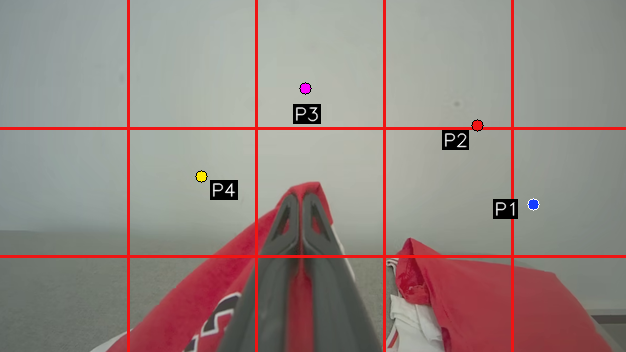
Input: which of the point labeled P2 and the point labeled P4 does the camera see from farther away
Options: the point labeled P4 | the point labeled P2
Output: the point labeled P4
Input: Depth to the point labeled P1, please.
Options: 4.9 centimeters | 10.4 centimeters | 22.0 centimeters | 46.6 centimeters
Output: 46.6 centimeters
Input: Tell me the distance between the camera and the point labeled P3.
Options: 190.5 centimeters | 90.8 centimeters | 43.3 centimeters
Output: 43.3 centimeters
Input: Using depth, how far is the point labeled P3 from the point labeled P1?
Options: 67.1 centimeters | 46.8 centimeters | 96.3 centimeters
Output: 46.8 centimeters
